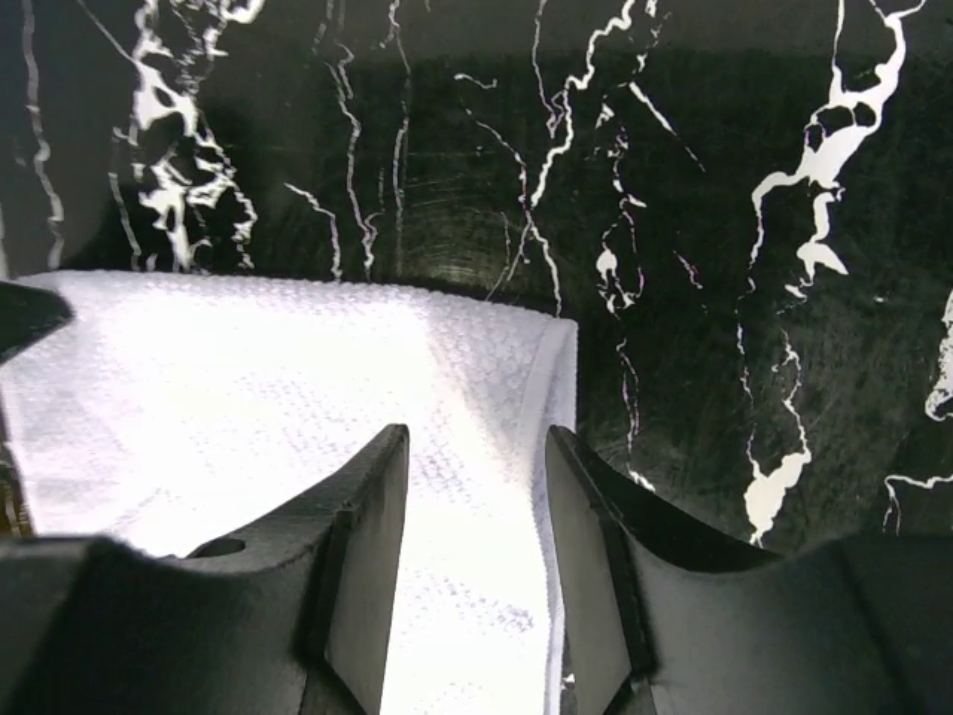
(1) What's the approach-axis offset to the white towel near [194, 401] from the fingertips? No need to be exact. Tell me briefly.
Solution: 52mm forward.
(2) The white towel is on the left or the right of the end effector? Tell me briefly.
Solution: It's left for the white towel.
